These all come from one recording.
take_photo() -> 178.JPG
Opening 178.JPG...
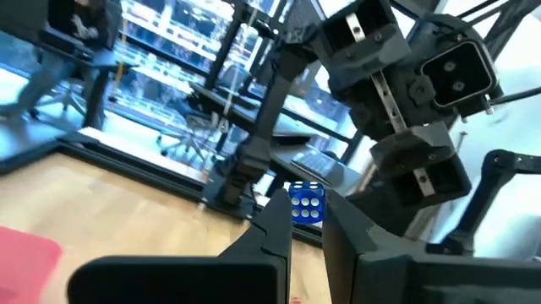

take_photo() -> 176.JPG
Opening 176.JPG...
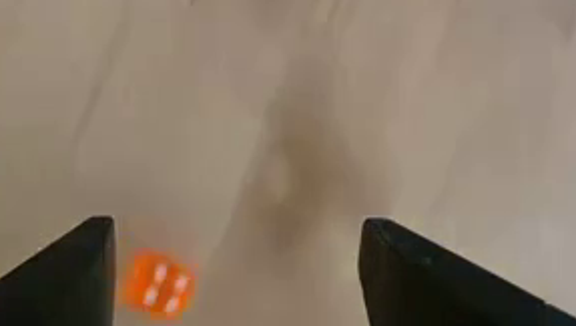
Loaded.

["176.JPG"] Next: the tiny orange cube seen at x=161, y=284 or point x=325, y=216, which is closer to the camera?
It looks like the tiny orange cube seen at x=161, y=284 is nearer.
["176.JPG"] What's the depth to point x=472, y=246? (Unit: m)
0.238 meters.
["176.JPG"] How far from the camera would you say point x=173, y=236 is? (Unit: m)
It's 0.183 meters away.
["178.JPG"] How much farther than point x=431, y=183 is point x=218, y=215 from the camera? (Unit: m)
Something like 0.363 meters.
